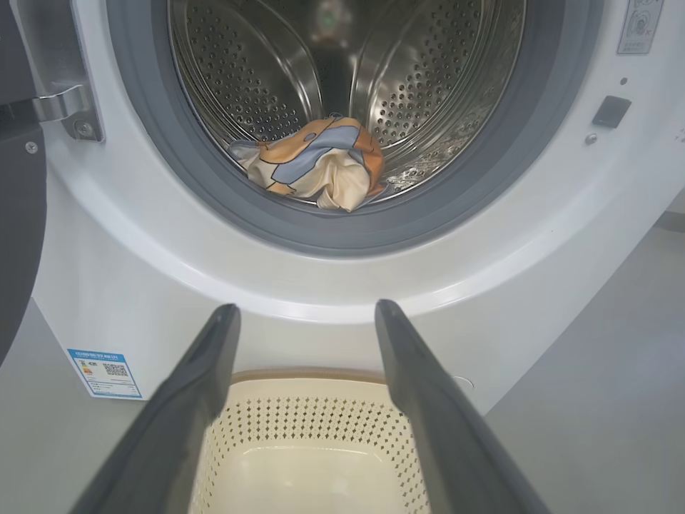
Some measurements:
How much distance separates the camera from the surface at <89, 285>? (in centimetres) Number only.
30.4
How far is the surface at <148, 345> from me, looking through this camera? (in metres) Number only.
0.365
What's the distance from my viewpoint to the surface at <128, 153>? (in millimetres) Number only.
243
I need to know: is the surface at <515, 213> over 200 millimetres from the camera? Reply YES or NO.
YES
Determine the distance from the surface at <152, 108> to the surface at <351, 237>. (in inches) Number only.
7.4
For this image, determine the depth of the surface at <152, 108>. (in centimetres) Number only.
22.5
